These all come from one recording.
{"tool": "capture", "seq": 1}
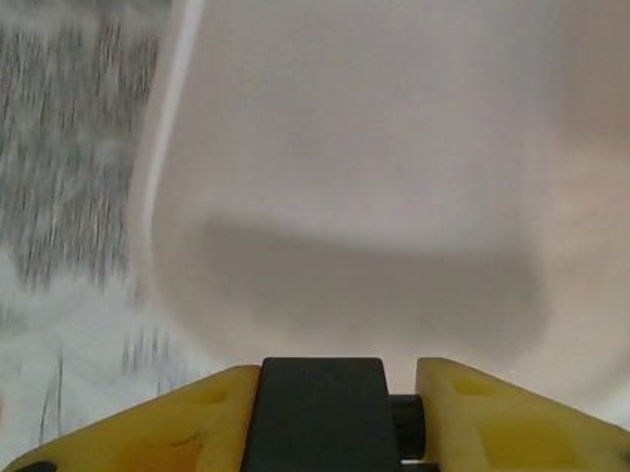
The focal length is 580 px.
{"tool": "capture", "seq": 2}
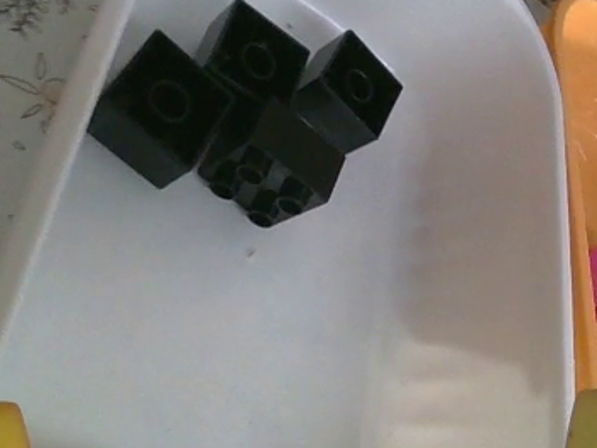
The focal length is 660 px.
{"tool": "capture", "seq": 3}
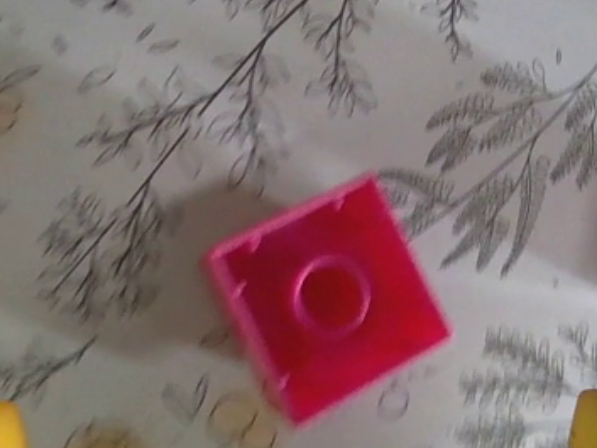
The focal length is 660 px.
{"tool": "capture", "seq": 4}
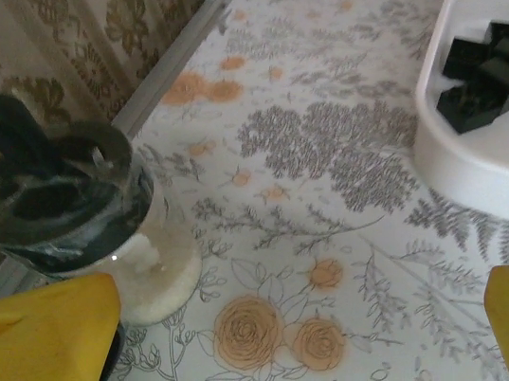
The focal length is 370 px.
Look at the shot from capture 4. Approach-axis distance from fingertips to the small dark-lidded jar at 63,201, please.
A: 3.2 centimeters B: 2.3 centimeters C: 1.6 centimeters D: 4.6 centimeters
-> D
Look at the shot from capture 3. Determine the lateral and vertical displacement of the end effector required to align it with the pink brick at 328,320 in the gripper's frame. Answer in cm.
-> 0.5 centimeters to the right; 0.4 centimeters up
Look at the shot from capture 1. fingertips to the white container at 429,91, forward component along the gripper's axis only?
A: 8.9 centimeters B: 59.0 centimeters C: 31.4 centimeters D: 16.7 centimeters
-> D
